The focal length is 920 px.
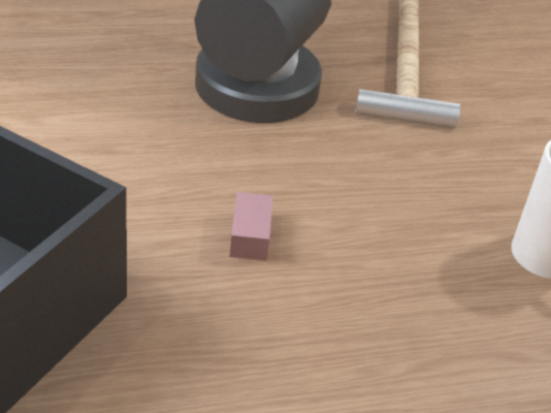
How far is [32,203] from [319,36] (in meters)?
0.497

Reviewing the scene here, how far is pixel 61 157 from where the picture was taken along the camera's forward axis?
0.716 m

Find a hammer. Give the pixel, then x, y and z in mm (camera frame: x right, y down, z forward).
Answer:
[407, 78], at (148, -144, 1030)

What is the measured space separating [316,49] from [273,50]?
0.196 m

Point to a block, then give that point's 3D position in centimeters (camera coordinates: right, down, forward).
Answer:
[251,226], at (-2.1, 1.7, 81.7)

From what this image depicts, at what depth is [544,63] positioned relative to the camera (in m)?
1.133

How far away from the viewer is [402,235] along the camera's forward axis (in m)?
0.868

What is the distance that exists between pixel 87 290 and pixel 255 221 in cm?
17.6

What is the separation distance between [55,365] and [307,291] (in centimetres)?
22.1

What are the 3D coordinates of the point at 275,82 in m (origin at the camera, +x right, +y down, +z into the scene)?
(0.000, -0.132, 0.979)

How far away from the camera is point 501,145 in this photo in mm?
992

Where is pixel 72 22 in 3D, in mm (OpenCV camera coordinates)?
(-244, -220, 1099)

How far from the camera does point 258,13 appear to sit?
0.901m

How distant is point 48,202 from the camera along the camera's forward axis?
0.744 metres

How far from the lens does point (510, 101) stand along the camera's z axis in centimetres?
106.1

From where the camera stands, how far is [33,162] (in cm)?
72.6
